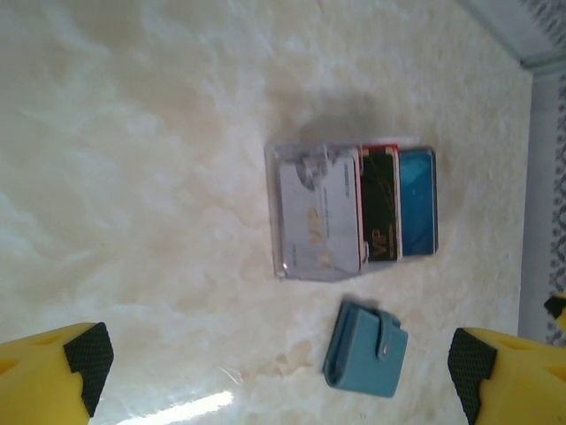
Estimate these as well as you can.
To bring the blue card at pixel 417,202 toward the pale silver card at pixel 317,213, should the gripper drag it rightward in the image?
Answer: No
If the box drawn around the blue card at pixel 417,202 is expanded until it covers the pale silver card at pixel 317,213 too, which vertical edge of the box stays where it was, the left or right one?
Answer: Right
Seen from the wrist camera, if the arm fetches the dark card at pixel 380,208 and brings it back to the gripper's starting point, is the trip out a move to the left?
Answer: No
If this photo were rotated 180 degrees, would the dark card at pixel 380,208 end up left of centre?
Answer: Yes
